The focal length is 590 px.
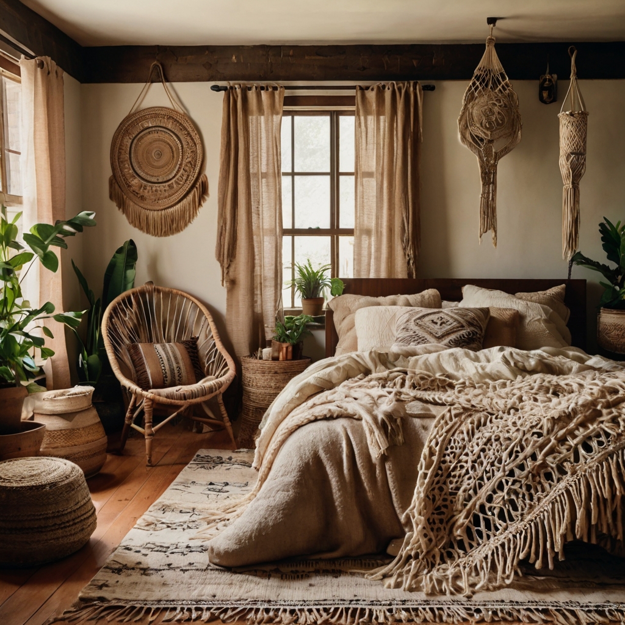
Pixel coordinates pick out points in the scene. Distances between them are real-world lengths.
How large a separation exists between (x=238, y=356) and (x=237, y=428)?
0.48 meters

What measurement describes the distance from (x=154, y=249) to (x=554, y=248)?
9.06 ft

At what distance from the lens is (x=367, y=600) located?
1776 millimetres

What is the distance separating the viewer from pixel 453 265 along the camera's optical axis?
407 cm

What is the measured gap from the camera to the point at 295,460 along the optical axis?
200cm

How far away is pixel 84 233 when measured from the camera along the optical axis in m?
4.13

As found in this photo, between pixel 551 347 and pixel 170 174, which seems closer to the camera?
pixel 551 347

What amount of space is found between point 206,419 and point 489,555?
2.19 meters

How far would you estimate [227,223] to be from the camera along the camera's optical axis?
4004 mm

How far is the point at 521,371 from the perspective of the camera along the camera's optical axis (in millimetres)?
2465

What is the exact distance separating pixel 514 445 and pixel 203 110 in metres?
3.15

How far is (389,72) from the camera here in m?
3.98

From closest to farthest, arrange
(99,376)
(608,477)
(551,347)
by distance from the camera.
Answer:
(608,477)
(551,347)
(99,376)

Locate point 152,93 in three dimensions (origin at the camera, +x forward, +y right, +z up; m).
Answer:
(4.07, -1.10, 1.51)

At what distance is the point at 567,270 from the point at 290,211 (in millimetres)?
1938

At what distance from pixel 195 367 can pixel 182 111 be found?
175cm

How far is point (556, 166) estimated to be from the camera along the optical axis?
4012mm

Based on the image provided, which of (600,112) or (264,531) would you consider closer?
(264,531)

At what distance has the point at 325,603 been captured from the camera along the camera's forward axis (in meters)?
1.77

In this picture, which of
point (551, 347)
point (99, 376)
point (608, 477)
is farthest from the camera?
point (99, 376)

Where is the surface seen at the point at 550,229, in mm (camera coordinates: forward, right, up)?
(4043, 1626, 565)

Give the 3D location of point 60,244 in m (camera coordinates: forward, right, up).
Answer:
(3.08, -1.31, 0.35)

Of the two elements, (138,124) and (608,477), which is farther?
(138,124)
